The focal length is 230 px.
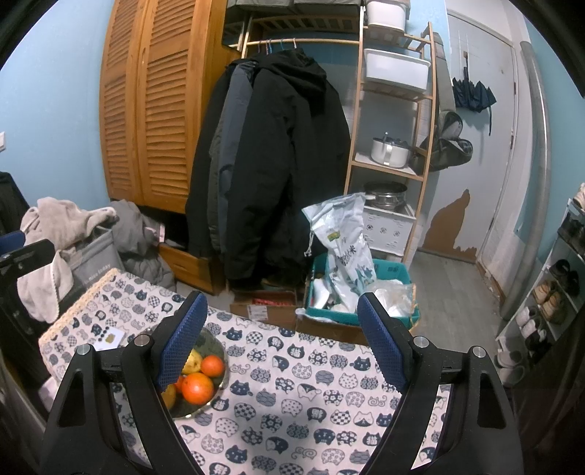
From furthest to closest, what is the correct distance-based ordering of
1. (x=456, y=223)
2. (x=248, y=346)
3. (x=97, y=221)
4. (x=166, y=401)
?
(x=456, y=223)
(x=97, y=221)
(x=248, y=346)
(x=166, y=401)

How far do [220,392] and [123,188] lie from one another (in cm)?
107.9

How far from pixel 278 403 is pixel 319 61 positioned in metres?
1.24

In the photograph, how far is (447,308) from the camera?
1.02 m

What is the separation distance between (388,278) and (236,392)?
661 mm

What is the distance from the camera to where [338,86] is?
2.810 feet

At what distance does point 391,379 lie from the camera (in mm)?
67

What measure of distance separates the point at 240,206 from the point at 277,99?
331mm

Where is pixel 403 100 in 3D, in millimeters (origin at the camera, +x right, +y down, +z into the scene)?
(551, -620, 782)

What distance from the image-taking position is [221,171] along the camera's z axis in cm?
63.6

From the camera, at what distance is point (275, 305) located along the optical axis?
83.4cm

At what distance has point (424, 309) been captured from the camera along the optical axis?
103.8 cm

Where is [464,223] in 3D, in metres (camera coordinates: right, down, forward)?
(1.403, -0.100, 1.322)

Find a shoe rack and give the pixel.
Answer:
[556,292]

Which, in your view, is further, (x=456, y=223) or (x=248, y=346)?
(x=456, y=223)

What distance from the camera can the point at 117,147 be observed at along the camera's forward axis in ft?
2.76

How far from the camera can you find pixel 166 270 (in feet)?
3.35

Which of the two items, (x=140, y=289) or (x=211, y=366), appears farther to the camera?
(x=140, y=289)
